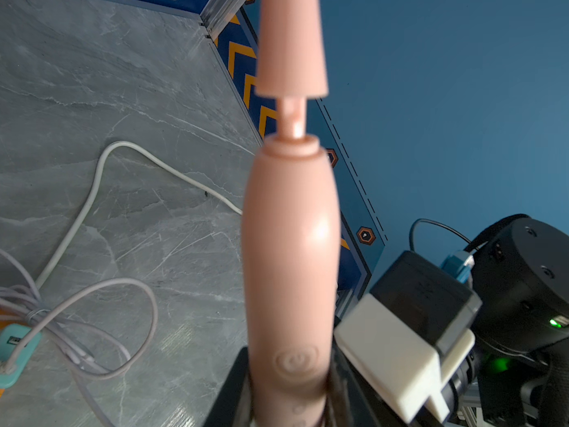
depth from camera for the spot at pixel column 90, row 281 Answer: ~33.5cm
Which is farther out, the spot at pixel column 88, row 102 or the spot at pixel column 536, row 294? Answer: the spot at pixel column 88, row 102
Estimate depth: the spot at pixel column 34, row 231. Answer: ~31.1cm
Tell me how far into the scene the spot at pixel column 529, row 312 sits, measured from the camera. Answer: ~14.6cm
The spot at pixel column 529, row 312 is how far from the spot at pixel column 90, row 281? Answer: ~40.9cm
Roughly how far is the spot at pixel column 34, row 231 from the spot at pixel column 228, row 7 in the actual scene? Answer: ~57.8cm
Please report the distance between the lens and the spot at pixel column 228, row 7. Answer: ~62.4cm
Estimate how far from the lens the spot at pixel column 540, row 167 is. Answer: ~45.0cm
